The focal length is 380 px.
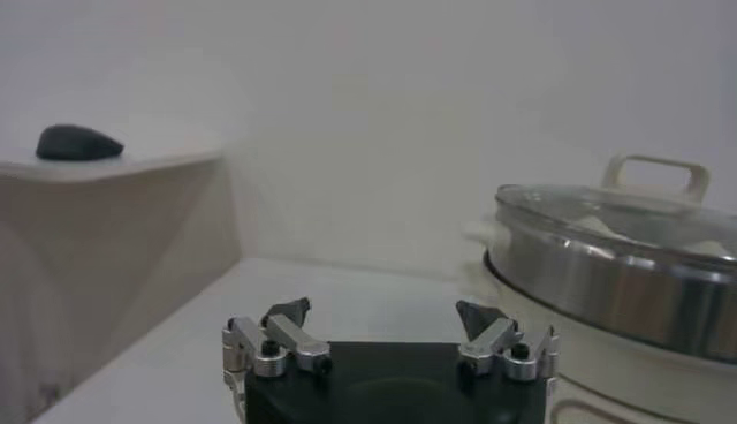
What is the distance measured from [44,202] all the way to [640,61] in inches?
46.33

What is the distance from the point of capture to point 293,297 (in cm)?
61.4

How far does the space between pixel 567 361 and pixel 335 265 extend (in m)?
0.516

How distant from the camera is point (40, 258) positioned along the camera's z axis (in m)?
0.842

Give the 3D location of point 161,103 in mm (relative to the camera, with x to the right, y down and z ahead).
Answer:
(-399, -211, 719)

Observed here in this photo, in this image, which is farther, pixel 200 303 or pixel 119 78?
pixel 119 78

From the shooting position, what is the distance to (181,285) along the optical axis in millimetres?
819

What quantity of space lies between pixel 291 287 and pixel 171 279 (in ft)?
1.131

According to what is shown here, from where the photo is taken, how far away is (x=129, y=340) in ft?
2.873

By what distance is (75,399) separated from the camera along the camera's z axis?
0.387 meters

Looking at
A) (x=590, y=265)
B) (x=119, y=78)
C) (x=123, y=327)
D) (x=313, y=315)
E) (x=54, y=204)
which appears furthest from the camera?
(x=123, y=327)

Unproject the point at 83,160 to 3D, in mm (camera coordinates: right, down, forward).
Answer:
(-349, -64, 457)

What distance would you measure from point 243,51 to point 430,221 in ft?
1.513

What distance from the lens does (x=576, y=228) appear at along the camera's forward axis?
290 mm

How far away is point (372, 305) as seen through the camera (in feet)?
2.010

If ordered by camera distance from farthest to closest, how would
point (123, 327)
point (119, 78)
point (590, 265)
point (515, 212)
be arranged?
1. point (123, 327)
2. point (119, 78)
3. point (515, 212)
4. point (590, 265)

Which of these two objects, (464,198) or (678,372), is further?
(464,198)

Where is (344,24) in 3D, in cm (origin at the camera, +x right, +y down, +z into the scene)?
(-4.3, -32.3, 64.6)

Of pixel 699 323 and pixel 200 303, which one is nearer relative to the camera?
pixel 699 323

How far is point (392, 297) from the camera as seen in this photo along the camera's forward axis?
0.651 meters

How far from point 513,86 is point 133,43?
0.693 m

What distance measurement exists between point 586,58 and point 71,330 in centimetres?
121.9

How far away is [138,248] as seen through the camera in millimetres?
808
